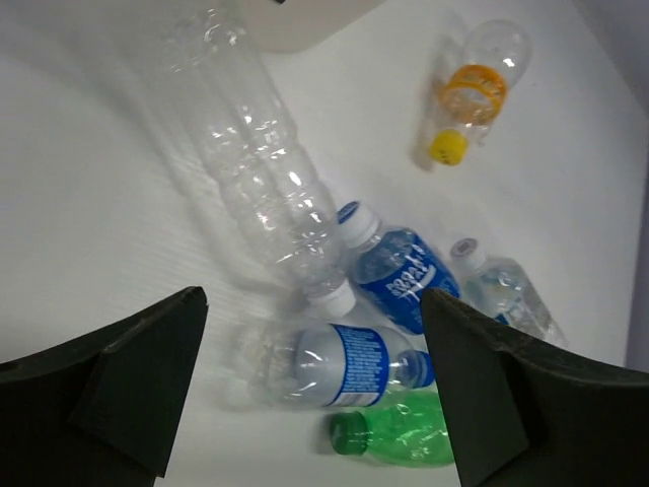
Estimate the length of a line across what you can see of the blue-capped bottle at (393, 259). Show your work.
True size ≈ 5.9 cm
Endpoints: (361, 290), (418, 236)
Apparent size = √((418 - 361)² + (290 - 236)²) = 79 px
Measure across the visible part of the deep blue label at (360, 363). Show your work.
True size ≈ 5.3 cm
Endpoints: (359, 406), (361, 328)
Apparent size = √((361 - 359)² + (406 - 328)²) = 78 px
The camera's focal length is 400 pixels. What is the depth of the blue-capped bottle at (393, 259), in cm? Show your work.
Distance = focal length · true size / apparent size = 400 · 5.9 / 79 = 29.9 cm
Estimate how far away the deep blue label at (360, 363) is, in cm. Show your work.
Distance = focal length · true size / apparent size = 400 · 5.3 / 78 = 27.2 cm
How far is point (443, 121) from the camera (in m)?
0.399
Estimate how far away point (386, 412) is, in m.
0.315
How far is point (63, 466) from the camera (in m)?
0.071
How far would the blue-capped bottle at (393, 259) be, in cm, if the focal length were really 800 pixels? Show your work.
Distance = focal length · true size / apparent size = 800 · 5.9 / 79 = 59.7 cm
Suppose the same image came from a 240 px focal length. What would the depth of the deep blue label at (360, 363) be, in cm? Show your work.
Distance = focal length · true size / apparent size = 240 · 5.3 / 78 = 16.3 cm
